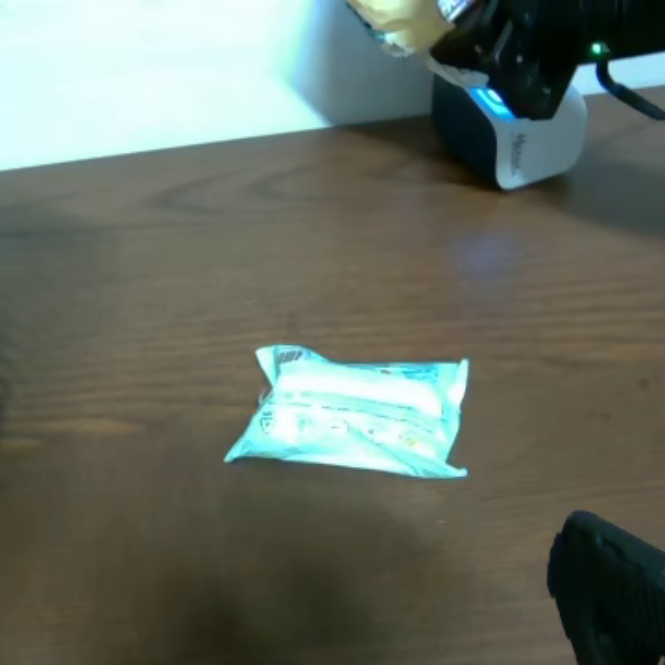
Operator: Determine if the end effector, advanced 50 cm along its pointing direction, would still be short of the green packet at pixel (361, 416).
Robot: No
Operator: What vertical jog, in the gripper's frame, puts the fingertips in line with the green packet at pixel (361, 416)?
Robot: 10.8 cm down
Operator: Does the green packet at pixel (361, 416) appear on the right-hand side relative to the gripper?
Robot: Yes
